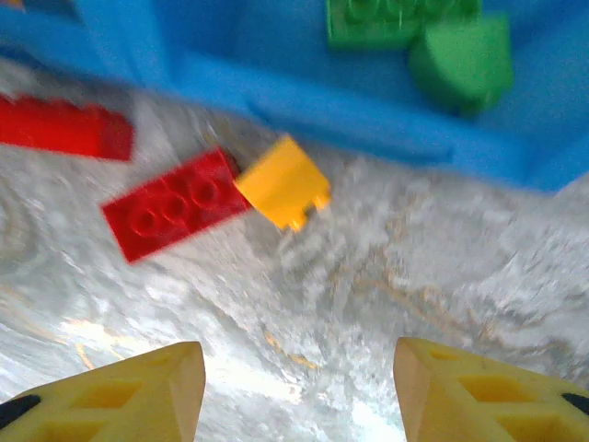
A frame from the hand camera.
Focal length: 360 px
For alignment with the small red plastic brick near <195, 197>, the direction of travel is left.
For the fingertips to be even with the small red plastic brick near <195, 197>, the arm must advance 3 inches.
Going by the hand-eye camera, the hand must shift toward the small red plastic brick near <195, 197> up.
